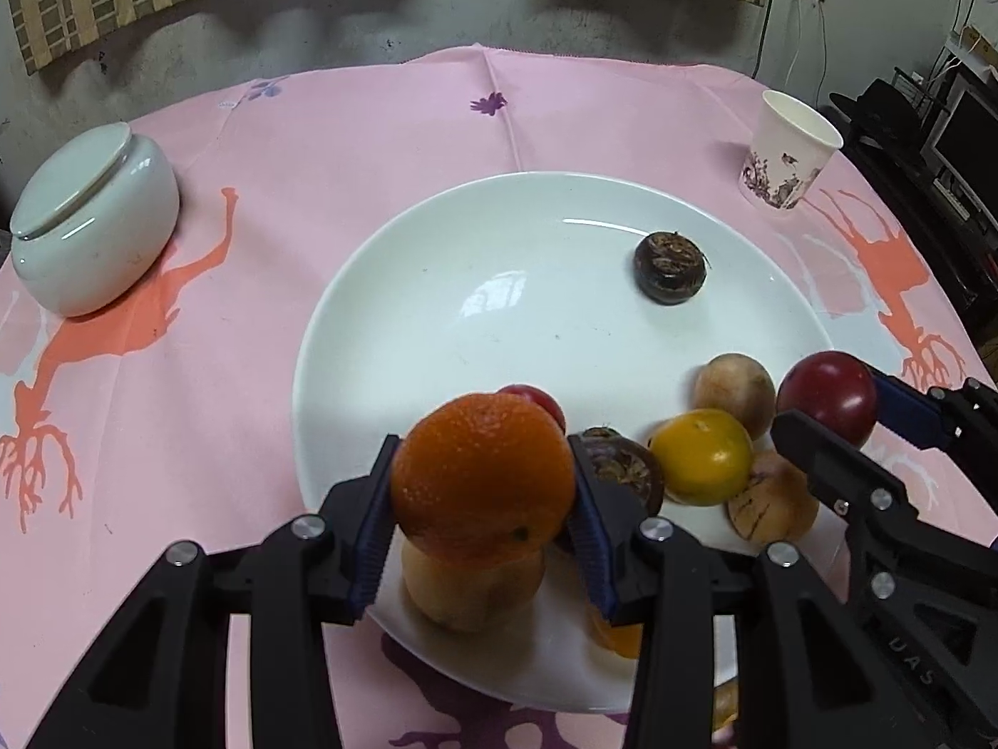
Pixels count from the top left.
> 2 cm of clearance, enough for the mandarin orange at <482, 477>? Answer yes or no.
no
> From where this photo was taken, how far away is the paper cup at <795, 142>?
22.3 cm
